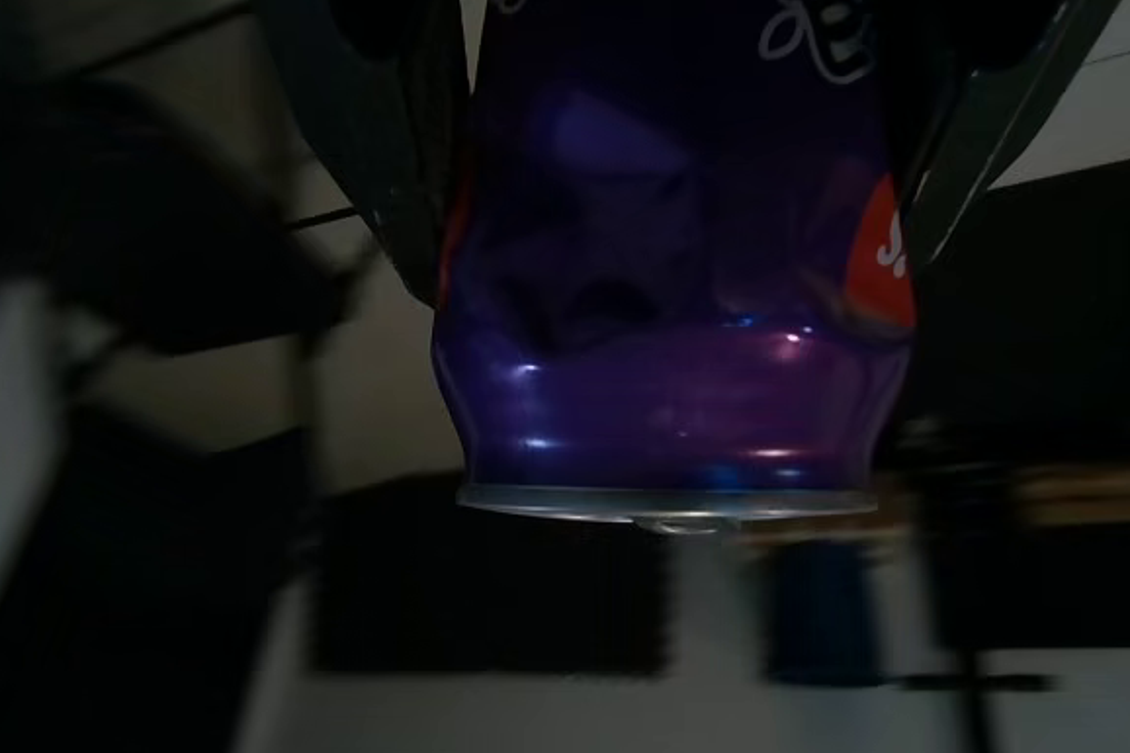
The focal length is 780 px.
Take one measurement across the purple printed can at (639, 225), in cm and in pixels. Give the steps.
True size ≈ 4.1 cm
Endpoints: (452, 225), (898, 225)
Size in pixels = 898 - 452 = 446 px
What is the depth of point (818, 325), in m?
0.064
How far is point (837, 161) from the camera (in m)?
0.068
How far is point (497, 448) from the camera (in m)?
0.072
